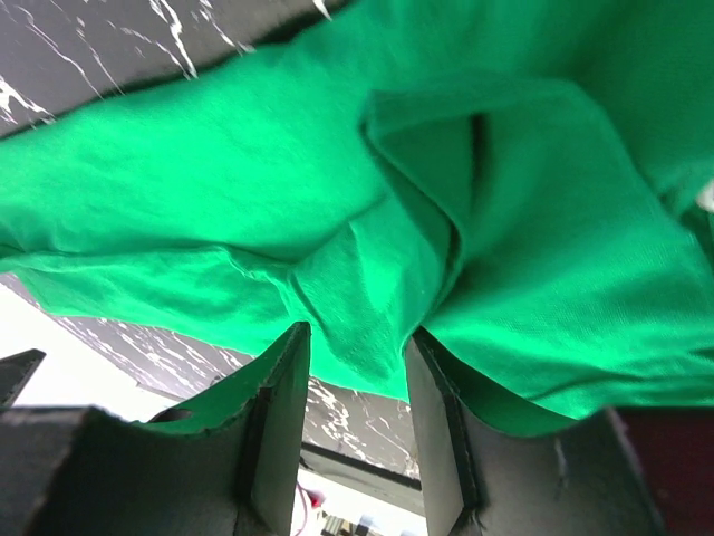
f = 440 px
Which is at less depth: point (529, 231) or point (372, 338)?
point (529, 231)
Which is at less depth: point (79, 375) or point (262, 68)?
point (262, 68)
Which is at less depth: point (443, 275) or point (358, 352)?
point (443, 275)
What's the distance from my viewpoint to point (121, 114)?
approx. 17.7 cm
I need the actual distance from point (262, 68) to point (79, 375), not the on-screen one.
approx. 83.6 cm
Estimate how far point (443, 275) lies from point (372, 338) in the physical scene.
approx. 6.6 cm
